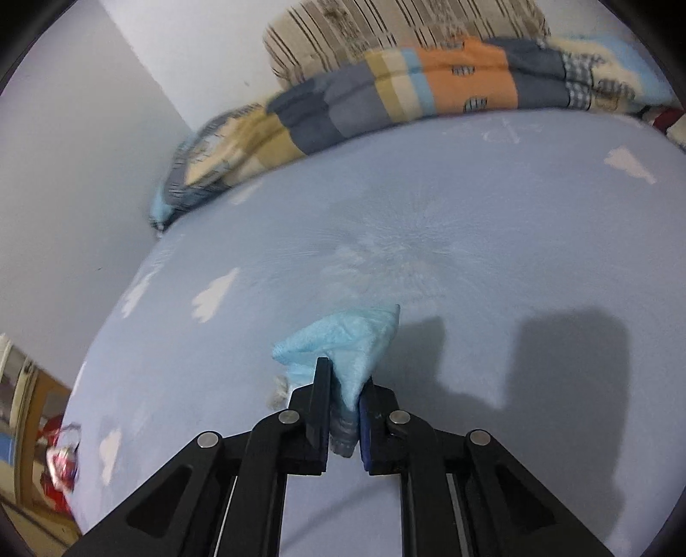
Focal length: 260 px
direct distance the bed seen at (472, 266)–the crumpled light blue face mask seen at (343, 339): 11.2 centimetres
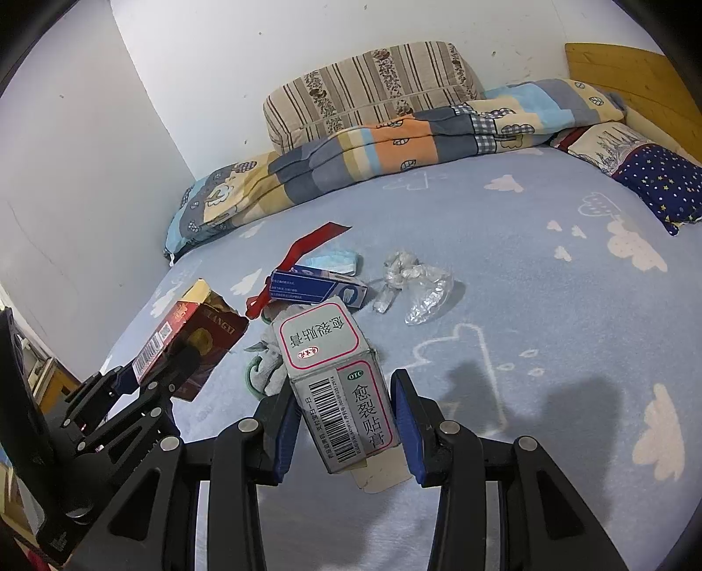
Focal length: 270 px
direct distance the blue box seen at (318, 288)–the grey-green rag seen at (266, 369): 10.8 centimetres
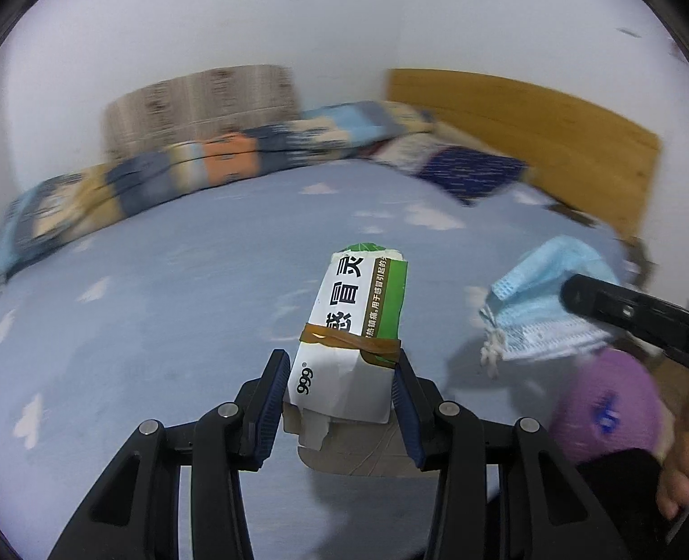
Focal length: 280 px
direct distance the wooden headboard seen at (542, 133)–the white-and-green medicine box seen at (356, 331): 104.7 centimetres
